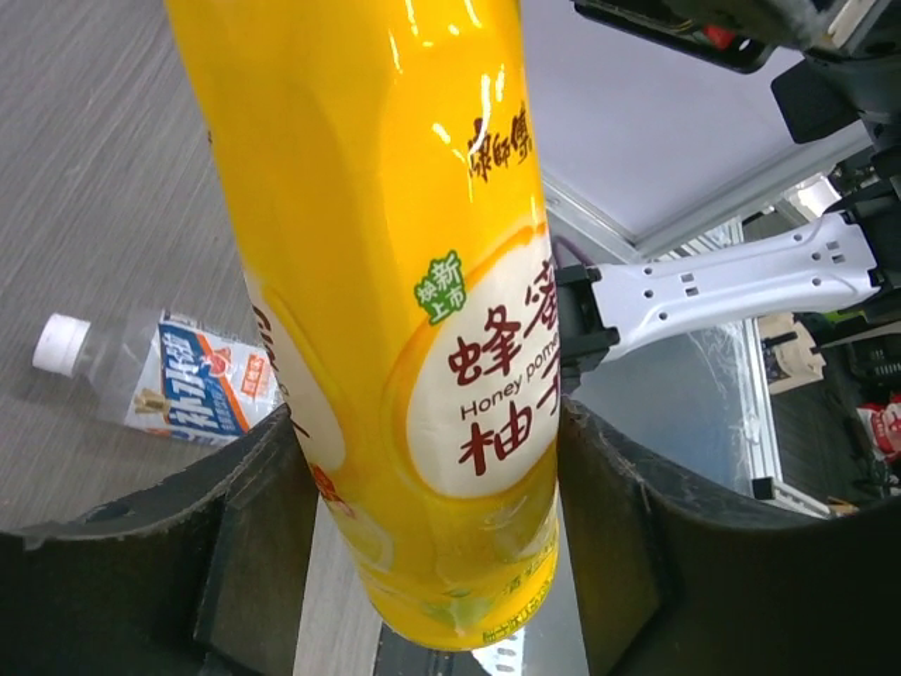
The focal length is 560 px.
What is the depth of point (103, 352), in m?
0.322
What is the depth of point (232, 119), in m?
0.067
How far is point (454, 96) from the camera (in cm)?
6.8
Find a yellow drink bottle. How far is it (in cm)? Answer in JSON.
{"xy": [370, 126], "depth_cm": 6.6}
